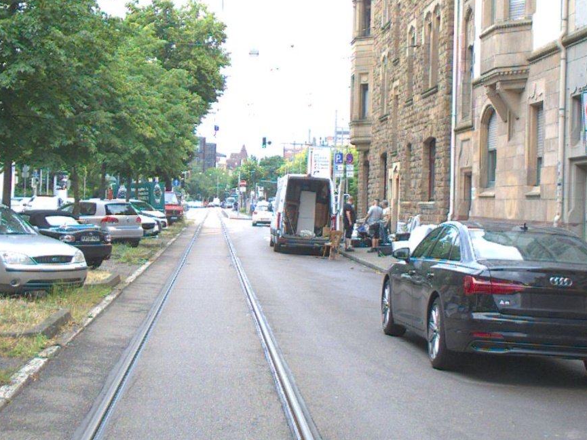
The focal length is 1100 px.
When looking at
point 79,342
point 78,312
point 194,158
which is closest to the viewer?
point 79,342

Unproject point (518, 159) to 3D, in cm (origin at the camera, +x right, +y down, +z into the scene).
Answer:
(521, -134, 2590)

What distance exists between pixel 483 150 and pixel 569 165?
23.9ft

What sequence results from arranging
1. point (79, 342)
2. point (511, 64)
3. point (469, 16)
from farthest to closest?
point (469, 16), point (511, 64), point (79, 342)

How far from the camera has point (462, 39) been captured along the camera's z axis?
3172 cm

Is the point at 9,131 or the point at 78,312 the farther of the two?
the point at 9,131

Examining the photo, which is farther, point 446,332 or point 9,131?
point 9,131

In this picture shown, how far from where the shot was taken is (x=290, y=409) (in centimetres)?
842

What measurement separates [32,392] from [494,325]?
423 centimetres

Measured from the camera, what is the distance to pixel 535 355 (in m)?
10.2

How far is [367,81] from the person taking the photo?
164 ft

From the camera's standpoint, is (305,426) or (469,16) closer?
(305,426)

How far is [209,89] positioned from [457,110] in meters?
32.8

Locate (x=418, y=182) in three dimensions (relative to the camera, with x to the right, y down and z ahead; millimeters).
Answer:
(4165, -1211, 36955)

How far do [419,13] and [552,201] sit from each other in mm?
15762

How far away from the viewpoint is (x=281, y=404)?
8.52 metres

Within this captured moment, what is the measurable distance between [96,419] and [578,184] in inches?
634

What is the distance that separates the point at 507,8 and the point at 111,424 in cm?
1988

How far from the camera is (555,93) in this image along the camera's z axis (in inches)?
913

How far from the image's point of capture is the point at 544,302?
403 inches

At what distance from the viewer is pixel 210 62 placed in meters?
62.2

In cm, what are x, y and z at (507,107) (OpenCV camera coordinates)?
(513, -259, 2666)

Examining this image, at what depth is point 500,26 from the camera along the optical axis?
2542cm
